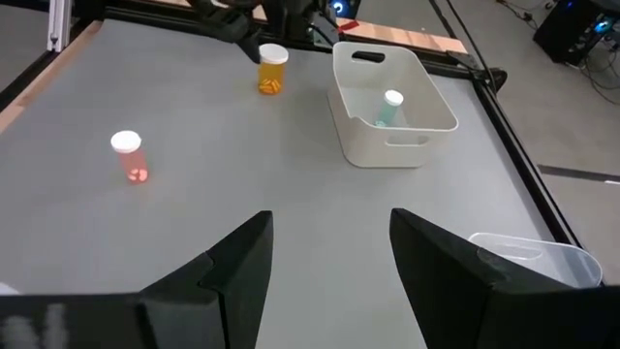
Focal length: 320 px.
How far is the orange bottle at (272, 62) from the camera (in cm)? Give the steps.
True size ≈ 7.5 cm
Opposite edges: (271, 94), (274, 44)
Apparent size = √((274 − 271)² + (94 − 44)²) = 50 px
Depth = focal length × true size ÷ apparent size = 320 × 7.5 ÷ 50 = 48.0 cm
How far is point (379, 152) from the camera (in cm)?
40.7
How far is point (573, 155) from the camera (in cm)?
191.2
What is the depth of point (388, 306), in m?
0.32
